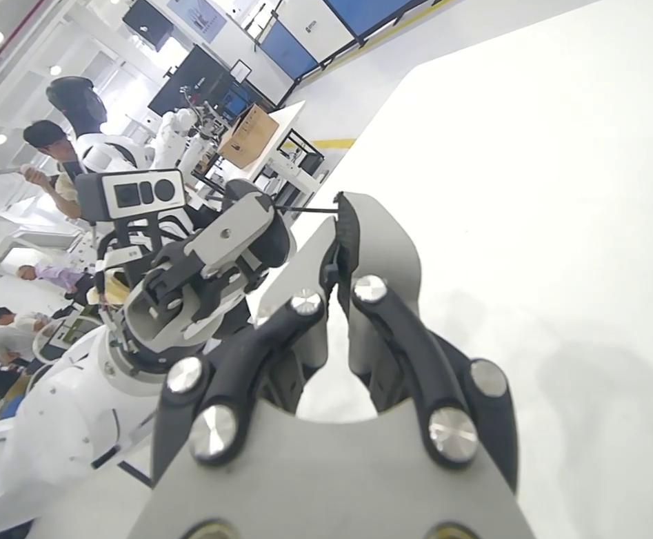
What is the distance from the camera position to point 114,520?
2243 millimetres

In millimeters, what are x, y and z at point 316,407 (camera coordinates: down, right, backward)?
(133, -6, -337)

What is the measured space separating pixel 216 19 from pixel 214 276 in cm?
435.6

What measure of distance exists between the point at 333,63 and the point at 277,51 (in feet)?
3.399

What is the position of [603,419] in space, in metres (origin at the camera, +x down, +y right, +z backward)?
(0.079, 0.150, -0.172)

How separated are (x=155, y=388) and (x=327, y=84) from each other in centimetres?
379.6

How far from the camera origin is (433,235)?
1.068 ft

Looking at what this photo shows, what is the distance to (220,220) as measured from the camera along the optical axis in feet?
0.553

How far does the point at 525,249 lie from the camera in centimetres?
24.3

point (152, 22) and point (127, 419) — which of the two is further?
point (152, 22)

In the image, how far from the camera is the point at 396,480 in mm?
56

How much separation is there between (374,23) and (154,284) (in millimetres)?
3612

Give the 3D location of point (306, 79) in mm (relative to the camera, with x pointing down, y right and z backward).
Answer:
(-2782, -253, -4164)

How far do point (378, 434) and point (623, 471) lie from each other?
18.1 centimetres

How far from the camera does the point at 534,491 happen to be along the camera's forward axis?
0.183 meters

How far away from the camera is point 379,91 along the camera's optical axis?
7.114 feet

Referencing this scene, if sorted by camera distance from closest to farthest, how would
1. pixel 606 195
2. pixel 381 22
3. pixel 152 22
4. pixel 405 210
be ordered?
1. pixel 606 195
2. pixel 405 210
3. pixel 381 22
4. pixel 152 22

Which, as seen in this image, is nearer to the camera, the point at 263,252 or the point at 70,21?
the point at 263,252

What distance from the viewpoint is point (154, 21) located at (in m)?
3.160

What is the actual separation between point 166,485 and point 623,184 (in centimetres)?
30.0

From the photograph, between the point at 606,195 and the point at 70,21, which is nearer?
the point at 606,195

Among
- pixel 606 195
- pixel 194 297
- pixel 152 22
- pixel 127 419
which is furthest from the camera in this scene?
pixel 152 22

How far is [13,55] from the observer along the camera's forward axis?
10.807 feet
